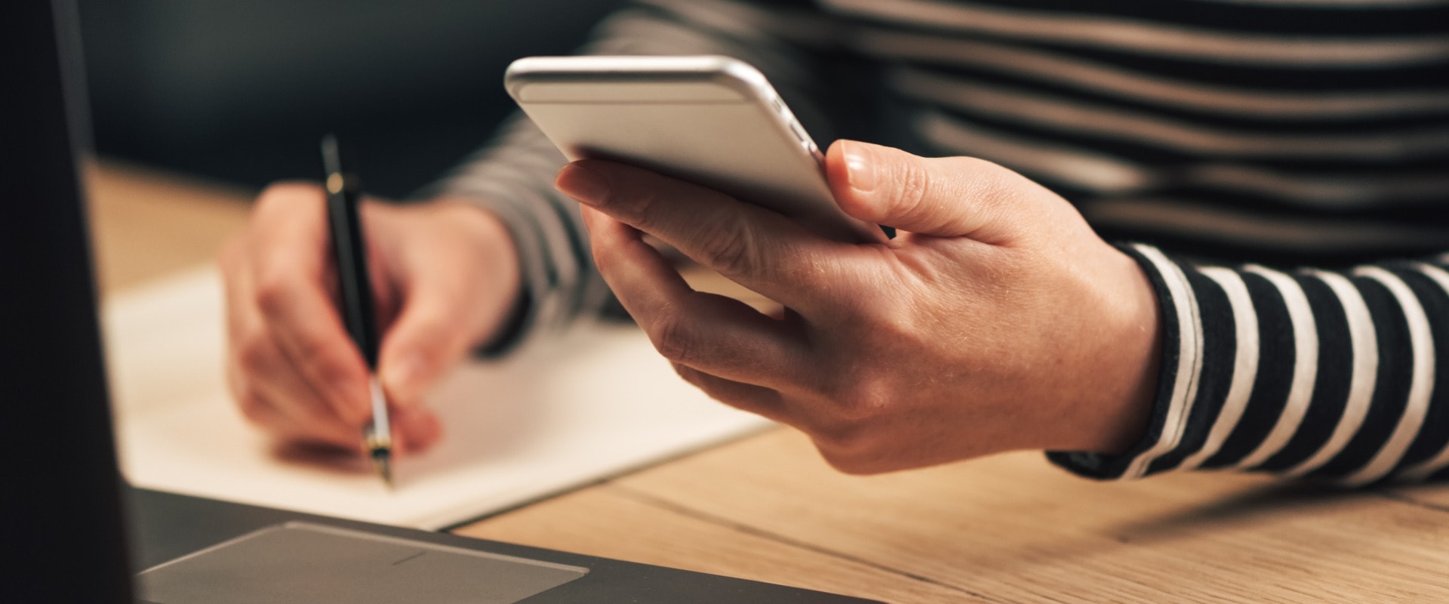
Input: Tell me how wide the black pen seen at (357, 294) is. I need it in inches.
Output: around 0.5 inches
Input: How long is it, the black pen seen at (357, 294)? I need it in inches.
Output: around 5.8 inches
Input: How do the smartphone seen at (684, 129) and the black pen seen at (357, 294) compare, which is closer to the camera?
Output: the smartphone
